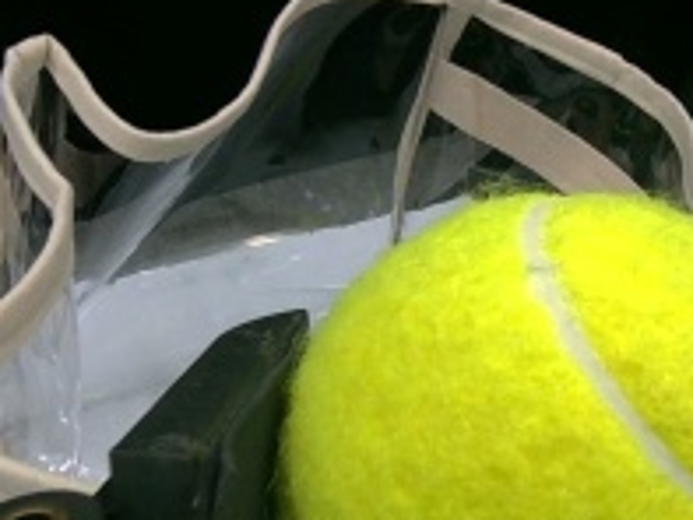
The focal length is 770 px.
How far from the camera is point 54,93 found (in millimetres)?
294

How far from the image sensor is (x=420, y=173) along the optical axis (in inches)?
15.48

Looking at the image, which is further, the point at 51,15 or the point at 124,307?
the point at 51,15

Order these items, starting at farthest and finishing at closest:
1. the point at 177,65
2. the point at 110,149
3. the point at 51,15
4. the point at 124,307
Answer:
the point at 177,65 > the point at 51,15 > the point at 124,307 > the point at 110,149

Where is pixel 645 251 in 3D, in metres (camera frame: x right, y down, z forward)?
(0.028, -0.001, 0.070)

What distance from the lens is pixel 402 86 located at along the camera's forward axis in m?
0.35

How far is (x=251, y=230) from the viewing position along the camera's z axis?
500 millimetres

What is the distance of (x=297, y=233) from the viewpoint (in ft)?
1.68

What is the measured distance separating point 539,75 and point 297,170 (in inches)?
5.18

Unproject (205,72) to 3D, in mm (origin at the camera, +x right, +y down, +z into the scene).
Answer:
(-206, -284, 1246)

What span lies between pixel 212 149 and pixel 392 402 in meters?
0.23

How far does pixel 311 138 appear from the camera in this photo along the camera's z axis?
37.7 centimetres

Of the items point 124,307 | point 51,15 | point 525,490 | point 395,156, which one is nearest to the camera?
point 525,490

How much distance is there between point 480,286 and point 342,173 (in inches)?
13.49

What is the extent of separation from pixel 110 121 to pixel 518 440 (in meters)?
0.22

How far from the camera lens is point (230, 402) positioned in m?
0.08

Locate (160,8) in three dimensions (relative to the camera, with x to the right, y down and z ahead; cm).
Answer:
(-25.1, -34.7, 115.7)

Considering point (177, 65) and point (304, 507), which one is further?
point (177, 65)

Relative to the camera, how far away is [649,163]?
303mm

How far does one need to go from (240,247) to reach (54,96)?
0.711ft

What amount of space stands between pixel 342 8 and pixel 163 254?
22.5 cm

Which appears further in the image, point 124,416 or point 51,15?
point 51,15

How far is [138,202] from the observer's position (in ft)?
0.98
